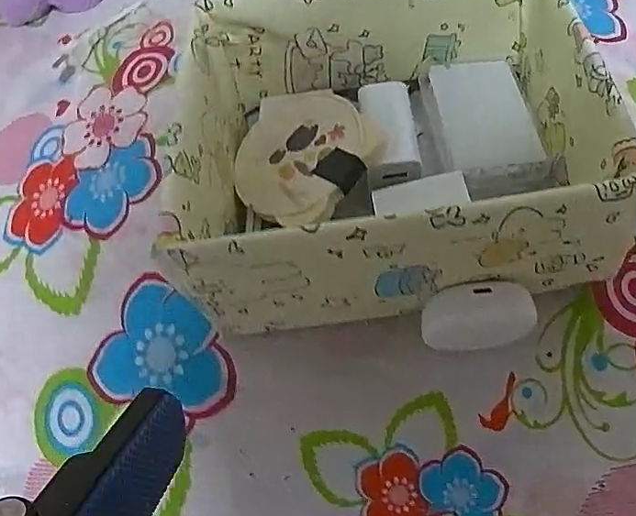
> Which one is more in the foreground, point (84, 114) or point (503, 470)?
Point (503, 470)
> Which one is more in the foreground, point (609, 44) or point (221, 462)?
Point (221, 462)
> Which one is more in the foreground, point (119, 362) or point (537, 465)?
Point (537, 465)
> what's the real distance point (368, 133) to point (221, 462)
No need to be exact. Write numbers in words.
Eighteen centimetres
